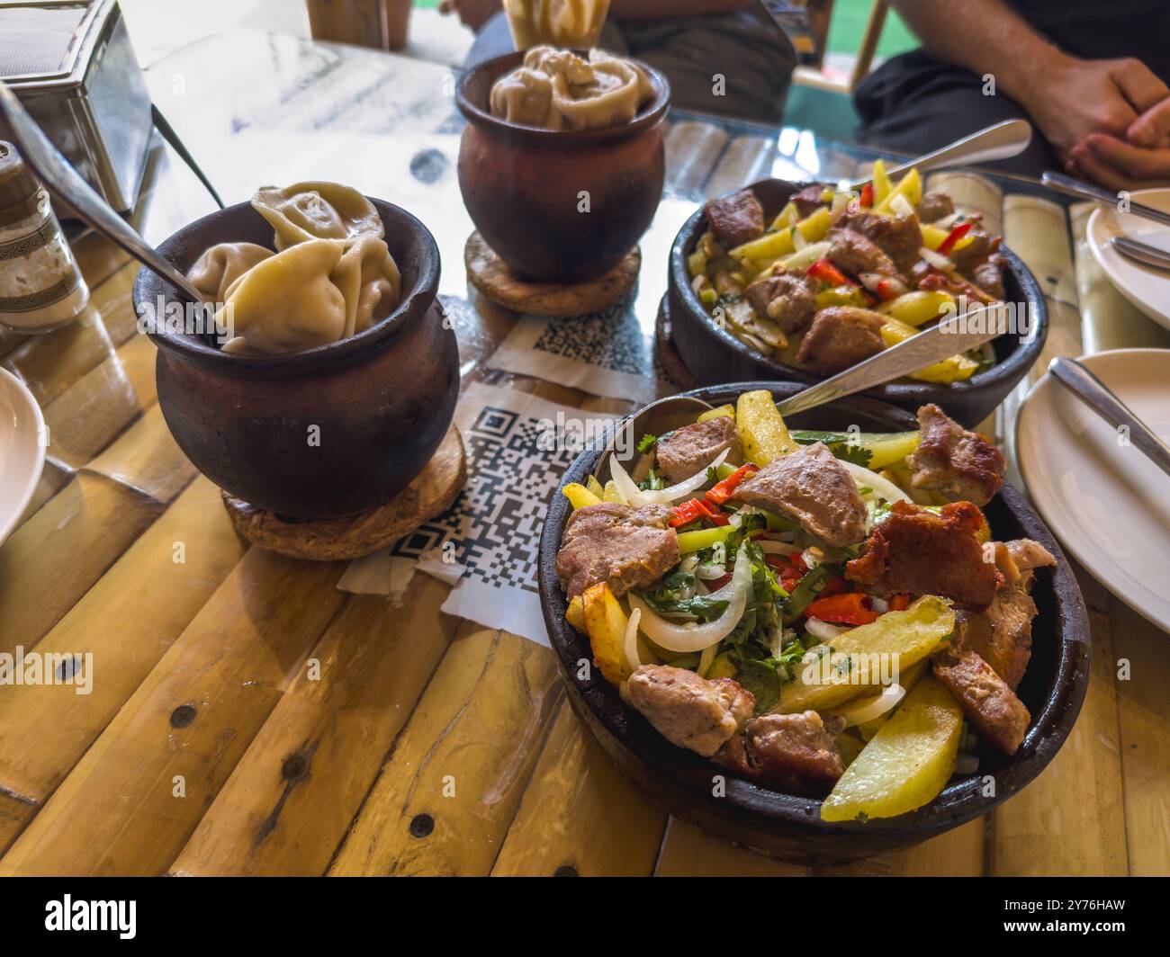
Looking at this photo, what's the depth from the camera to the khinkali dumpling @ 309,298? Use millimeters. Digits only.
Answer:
421
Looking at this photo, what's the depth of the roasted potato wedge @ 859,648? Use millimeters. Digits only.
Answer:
400
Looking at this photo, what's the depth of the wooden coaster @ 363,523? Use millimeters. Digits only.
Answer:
501
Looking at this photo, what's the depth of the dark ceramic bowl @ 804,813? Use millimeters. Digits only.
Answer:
359
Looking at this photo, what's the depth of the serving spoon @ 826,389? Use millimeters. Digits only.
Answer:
491
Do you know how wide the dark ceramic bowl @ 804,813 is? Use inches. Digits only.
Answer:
7.2
